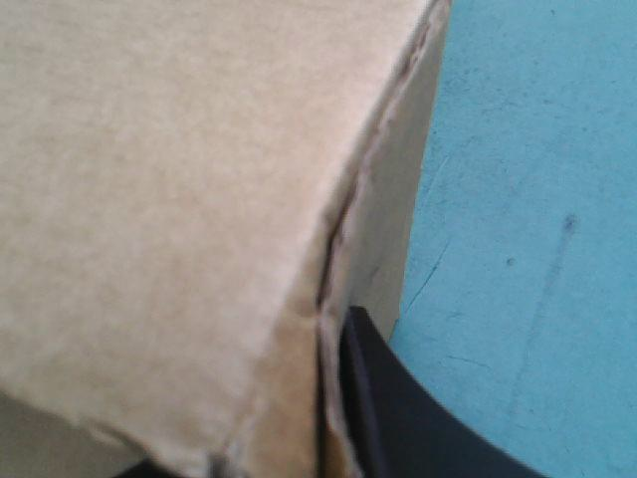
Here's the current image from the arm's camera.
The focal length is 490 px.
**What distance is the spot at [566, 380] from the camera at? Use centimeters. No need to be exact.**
About 23 centimeters.

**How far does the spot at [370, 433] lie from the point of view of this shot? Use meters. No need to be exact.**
About 0.07 meters.

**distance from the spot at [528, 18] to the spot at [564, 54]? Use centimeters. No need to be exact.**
About 4 centimeters.

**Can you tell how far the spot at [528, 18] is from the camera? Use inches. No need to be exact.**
About 12 inches.

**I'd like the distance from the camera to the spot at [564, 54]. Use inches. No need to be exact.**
About 12 inches.

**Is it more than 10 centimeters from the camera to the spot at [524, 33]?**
Yes.

